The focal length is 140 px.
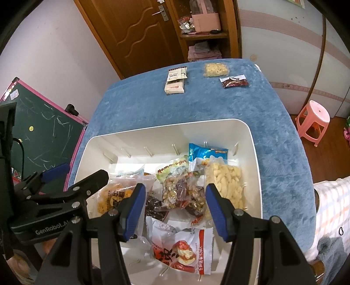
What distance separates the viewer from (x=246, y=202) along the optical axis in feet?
0.55

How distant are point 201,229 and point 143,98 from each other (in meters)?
0.40

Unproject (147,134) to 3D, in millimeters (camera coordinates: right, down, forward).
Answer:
(-48, -28, 230)

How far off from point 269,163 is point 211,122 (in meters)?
0.14

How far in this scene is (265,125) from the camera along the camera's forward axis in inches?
9.79

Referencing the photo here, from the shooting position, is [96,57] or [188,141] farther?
[96,57]

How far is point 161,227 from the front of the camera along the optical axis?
0.17 metres

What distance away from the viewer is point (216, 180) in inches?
6.86

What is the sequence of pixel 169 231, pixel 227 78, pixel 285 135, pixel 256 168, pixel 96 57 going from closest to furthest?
pixel 256 168, pixel 169 231, pixel 285 135, pixel 227 78, pixel 96 57

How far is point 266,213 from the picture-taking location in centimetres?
17.1

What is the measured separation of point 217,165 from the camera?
18.7 centimetres

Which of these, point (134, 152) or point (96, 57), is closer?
point (134, 152)

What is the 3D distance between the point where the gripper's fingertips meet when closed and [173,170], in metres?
0.09

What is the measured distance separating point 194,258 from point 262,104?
36.2cm

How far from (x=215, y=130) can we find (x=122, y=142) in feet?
0.58

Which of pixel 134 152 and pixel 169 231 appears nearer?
pixel 169 231

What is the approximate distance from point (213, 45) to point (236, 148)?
117.8cm

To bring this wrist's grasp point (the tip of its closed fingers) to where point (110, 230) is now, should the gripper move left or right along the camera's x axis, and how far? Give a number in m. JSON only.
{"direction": "left", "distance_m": 0.037}

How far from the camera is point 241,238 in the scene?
0.171 ft

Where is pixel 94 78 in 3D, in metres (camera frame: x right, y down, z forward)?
(-0.830, -0.734, 1.033)

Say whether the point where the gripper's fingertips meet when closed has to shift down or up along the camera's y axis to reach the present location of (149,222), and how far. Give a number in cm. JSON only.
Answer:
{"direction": "down", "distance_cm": 6.8}

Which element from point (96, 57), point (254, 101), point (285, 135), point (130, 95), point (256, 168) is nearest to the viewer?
point (256, 168)

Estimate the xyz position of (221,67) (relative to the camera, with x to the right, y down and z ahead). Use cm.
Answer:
(14.9, -27.2, 35.7)

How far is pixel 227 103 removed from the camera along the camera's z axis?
0.31 metres

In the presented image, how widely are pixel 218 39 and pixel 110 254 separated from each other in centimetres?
125.8

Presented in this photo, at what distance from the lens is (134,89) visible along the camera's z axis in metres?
0.46

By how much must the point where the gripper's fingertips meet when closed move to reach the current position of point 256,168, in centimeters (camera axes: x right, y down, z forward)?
(9.5, -1.5, 0.8)
